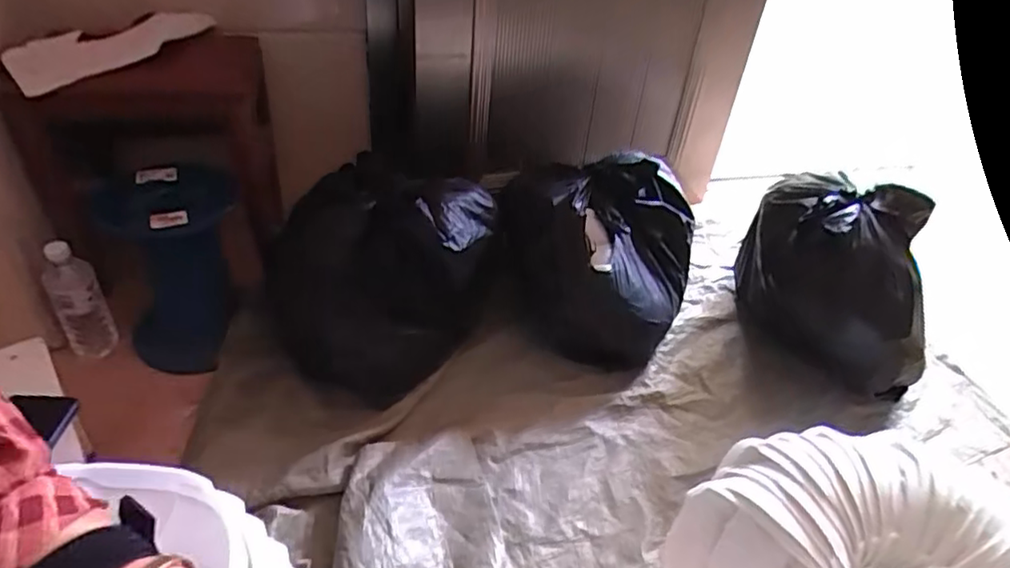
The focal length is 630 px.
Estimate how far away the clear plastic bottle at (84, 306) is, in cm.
96.8
